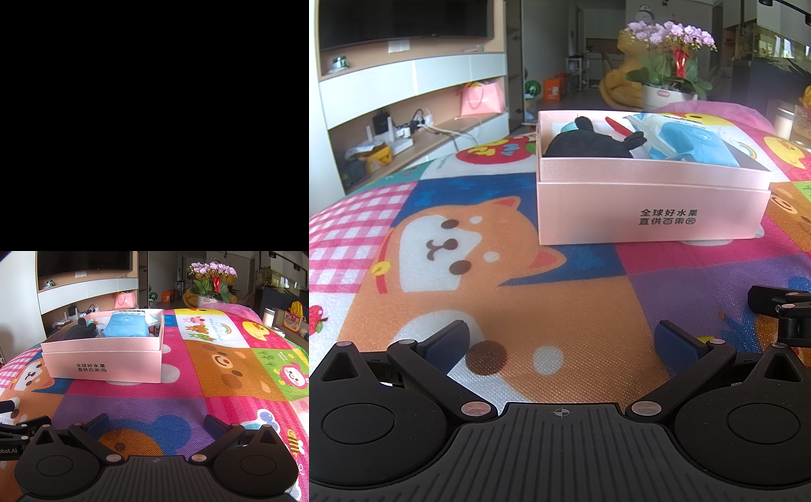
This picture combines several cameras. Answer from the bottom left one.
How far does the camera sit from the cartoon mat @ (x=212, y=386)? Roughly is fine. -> 20 centimeters
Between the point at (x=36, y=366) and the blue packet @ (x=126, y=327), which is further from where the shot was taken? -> the point at (x=36, y=366)
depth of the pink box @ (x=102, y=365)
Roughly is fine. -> 19 centimeters
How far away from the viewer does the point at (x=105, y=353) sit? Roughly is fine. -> 18 centimeters
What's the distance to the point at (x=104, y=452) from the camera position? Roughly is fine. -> 6 centimeters
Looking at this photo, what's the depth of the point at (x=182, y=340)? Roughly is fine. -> 33 centimeters
